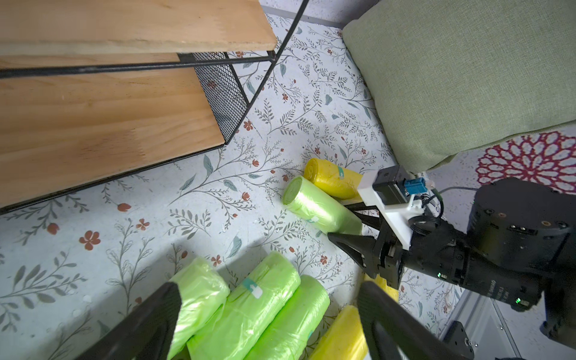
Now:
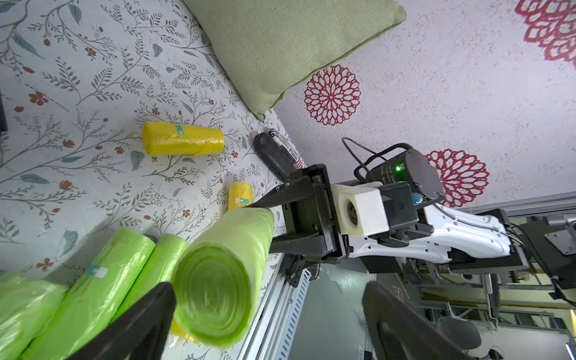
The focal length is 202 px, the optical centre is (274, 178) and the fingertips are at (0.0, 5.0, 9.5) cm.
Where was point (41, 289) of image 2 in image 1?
[218, 285]
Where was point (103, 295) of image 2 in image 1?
[254, 318]
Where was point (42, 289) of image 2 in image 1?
[218, 286]
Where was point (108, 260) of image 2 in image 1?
[264, 281]
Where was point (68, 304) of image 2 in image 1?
[228, 312]
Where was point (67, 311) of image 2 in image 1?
[226, 318]
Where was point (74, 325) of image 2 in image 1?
[227, 337]
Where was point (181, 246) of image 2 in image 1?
[323, 298]
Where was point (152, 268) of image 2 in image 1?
[293, 311]
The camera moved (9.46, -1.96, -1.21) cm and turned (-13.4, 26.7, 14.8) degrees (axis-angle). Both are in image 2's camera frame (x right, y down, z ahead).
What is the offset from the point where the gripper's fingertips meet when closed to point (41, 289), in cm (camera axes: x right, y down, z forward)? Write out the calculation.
Same point in image 1: (218, 285)
Lens distortion: small
Corrected for the turn = (218, 285) rotated by (13.4, -26.7, -14.8) degrees = (138, 272)
Shift in x = 138 − 41 = 97 px
Pixels from centre = 138 − 274 = -136 px
Depth = (focal length × move right − pixels from centre × move ahead) / shift = (202 × 9.46 − (-136) × (-1.21)) / 97 = (1910.92 − 164.56) / 97 = 1746.36 / 97 = 18.0 cm
Right of the camera ≈ -20.8 cm
Down from the camera ≈ 9.4 cm
Offset = (right, down, depth) − fingertips = (-20.8, 9.4, 18.0) − (0.0, 5.0, 9.5) = (-20.8, 4.4, 8.5) cm
Would closing now pinch that exact spot? no
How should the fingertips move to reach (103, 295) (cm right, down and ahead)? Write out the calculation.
Same point in image 1: (254, 318)
Lens distortion: small
Corrected for the turn = (254, 318) rotated by (13.4, -26.7, -14.8) degrees = (190, 281)
Shift in x = 190 − 103 = 87 px
Pixels from centre = 190 − 274 = -84 px
Depth = (focal length × move right − pixels from centre × move ahead) / shift = (202 × 9.46 − (-84) × (-1.21)) / 87 = (1910.92 − 101.64) / 87 = 1809.28 / 87 = 20.8 cm
Right of the camera ≈ -17.7 cm
Down from the camera ≈ 11.3 cm
Offset = (right, down, depth) − fingertips = (-17.7, 11.3, 20.8) − (0.0, 5.0, 9.5) = (-17.7, 6.3, 11.3) cm
Would closing now pinch that exact spot? no
